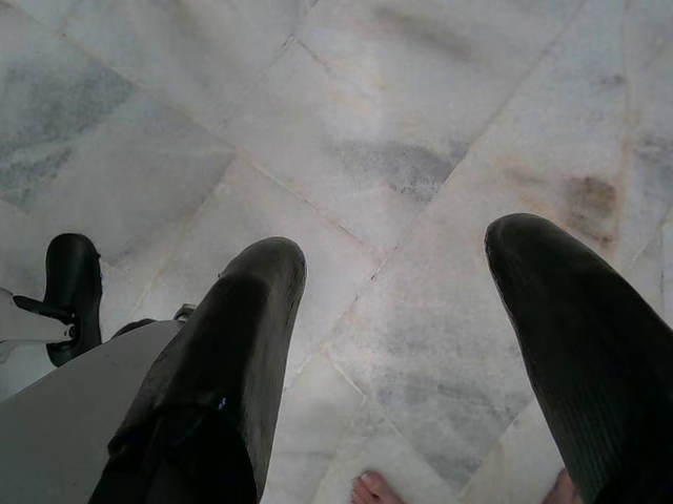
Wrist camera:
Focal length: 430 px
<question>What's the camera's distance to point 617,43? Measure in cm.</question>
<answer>67.5 centimeters.</answer>
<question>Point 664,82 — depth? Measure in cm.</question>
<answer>68.4 centimeters.</answer>
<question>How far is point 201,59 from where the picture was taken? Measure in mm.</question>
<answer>625 millimeters.</answer>
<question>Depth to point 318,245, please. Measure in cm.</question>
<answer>64.8 centimeters.</answer>
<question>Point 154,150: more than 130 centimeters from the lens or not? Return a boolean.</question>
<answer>False</answer>
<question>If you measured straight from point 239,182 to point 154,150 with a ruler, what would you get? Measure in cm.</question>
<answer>13.3 centimeters.</answer>
